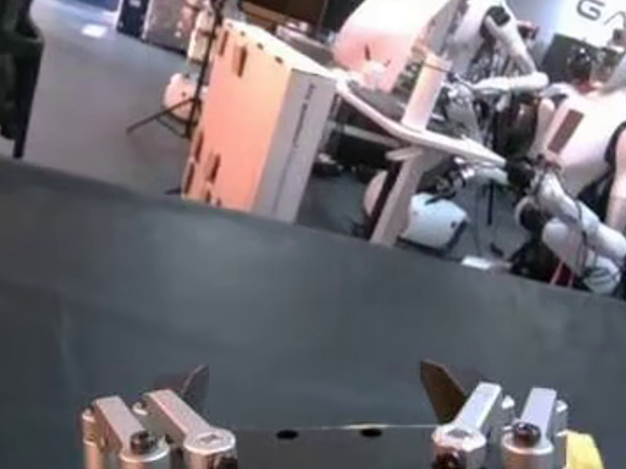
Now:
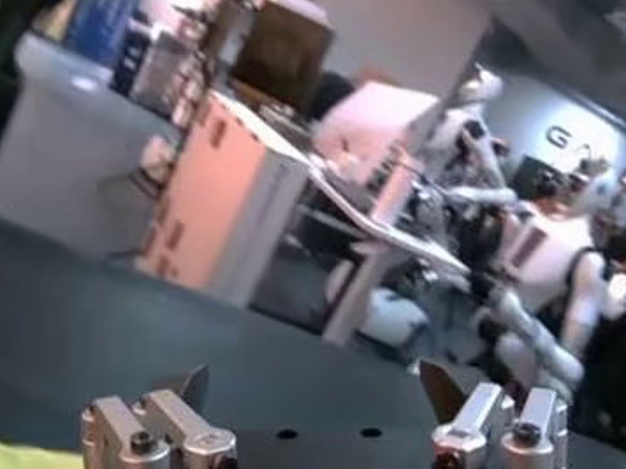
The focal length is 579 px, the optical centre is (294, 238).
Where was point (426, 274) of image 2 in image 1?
[463, 172]
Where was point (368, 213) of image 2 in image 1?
[399, 119]
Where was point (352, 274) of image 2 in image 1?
[389, 183]
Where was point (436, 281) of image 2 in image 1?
[474, 178]
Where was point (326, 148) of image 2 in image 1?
[348, 59]
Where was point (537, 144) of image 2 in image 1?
[567, 20]
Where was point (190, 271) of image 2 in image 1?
[233, 200]
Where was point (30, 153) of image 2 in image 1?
[58, 109]
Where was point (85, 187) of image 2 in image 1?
[116, 134]
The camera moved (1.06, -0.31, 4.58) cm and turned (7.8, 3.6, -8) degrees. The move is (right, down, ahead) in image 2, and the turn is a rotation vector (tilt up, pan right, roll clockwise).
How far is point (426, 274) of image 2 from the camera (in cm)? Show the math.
Match in image 1: (463, 172)
Lens distortion: small
Corrected for the turn = (463, 172) rotated by (-7.8, -3.6, 8) degrees = (426, 272)
Disparity in y = 272 - 274 = -2 px, too small to triangulate
Depth ~ 234.4 cm
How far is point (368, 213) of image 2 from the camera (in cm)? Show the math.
Match in image 1: (399, 119)
Lens distortion: small
Corrected for the turn = (399, 119) rotated by (-7.8, -3.6, 8) degrees = (370, 213)
Disparity in x = 370 - 368 = 2 px, too small to triangulate
Depth ~ 156.0 cm
